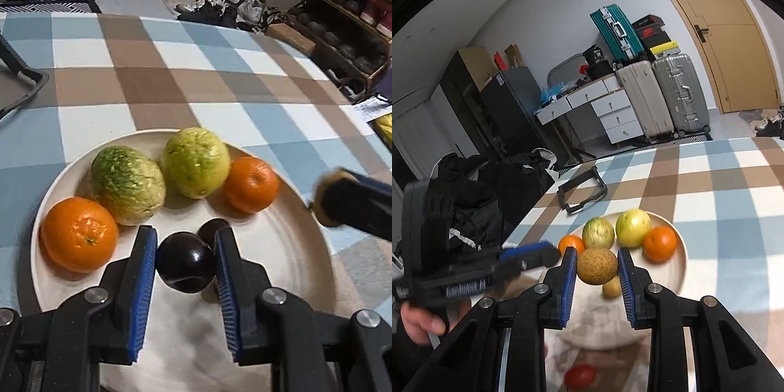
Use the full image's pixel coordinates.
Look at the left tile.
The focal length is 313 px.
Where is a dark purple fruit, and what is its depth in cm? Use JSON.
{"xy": [184, 264], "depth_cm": 11.0}
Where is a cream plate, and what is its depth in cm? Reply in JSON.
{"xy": [306, 263], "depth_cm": 21.0}
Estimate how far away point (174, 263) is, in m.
0.11
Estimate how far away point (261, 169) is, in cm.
22.2
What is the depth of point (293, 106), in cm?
38.6
